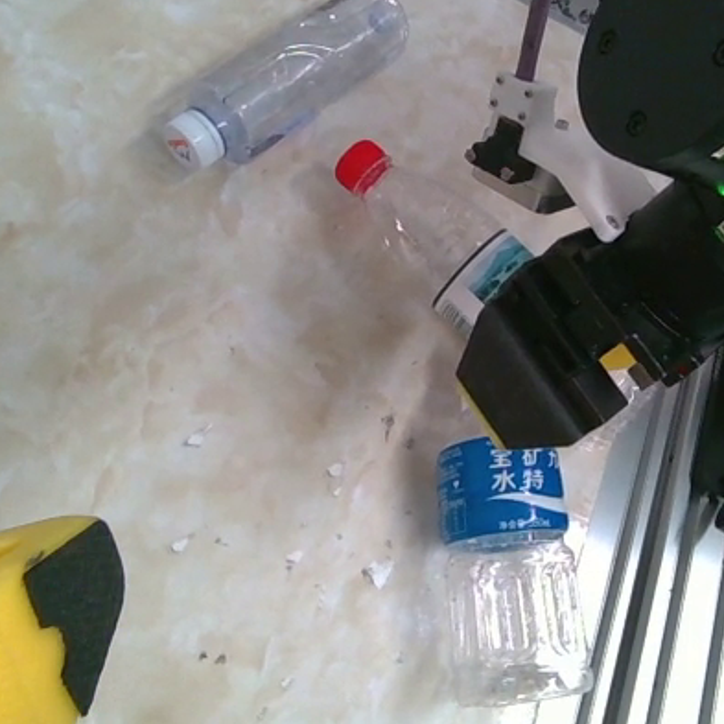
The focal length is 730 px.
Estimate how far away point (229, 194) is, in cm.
43.9
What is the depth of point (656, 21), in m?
0.176
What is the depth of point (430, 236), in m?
0.467
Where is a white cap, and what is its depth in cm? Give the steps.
Pixel: (196, 142)
Opposite edges: (172, 118), (215, 161)
Apparent span = sqrt((215 - 172)^2 + (161 - 118)^2) = 61 px
Physical span ≈ 3.2 cm
Distance from the camera = focal length * physical span / apparent span = 730 * 3.2 / 61 = 38.3 cm
